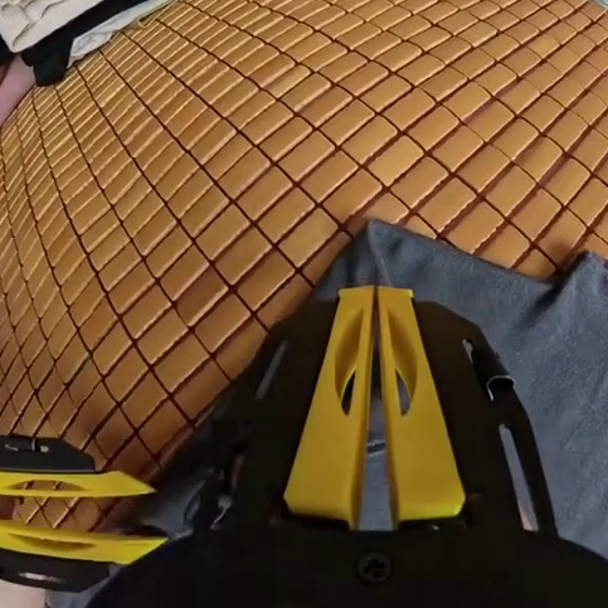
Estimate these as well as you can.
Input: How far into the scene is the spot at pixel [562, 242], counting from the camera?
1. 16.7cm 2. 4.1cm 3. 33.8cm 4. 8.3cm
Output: 1.
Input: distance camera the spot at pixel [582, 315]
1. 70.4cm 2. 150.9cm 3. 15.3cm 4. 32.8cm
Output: 3.
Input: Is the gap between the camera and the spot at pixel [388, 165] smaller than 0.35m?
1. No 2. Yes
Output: 2.
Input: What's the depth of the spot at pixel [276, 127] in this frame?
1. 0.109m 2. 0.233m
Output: 2.
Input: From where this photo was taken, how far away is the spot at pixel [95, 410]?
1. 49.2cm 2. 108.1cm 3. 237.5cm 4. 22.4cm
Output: 4.
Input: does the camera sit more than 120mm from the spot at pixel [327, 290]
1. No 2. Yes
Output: 2.
